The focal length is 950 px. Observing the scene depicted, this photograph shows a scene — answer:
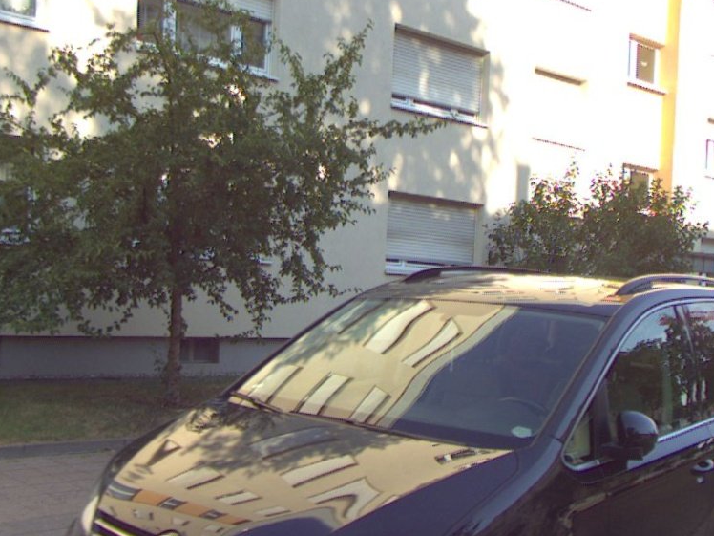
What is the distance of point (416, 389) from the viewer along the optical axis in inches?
204

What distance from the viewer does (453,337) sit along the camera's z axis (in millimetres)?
4371

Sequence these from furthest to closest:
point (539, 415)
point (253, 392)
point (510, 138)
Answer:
1. point (510, 138)
2. point (253, 392)
3. point (539, 415)

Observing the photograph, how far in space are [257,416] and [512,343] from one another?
2663 mm

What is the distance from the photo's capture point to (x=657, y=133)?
73.8ft

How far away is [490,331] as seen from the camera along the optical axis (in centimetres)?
500

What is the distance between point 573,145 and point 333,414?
17156 millimetres

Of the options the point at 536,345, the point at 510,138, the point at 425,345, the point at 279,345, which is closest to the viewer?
the point at 279,345

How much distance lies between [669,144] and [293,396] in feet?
65.9

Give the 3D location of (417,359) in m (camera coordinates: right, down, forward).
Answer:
(0.32, 0.48, 5.16)

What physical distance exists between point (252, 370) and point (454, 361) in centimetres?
135

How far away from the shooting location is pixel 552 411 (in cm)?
334

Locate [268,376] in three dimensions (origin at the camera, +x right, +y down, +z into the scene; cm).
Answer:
(-41, 48, 430)

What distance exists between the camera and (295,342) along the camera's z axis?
14.4ft

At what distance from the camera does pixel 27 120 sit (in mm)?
10368

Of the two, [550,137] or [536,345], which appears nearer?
[536,345]

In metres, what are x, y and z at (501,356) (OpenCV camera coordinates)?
(0.87, 0.54, 5.90)

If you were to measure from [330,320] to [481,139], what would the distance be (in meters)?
14.0

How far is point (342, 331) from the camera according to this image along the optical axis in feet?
14.8

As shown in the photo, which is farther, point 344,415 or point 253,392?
point 253,392

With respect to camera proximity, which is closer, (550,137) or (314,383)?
(314,383)

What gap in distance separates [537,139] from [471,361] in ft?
48.1

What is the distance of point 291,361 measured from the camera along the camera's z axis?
14.3 feet
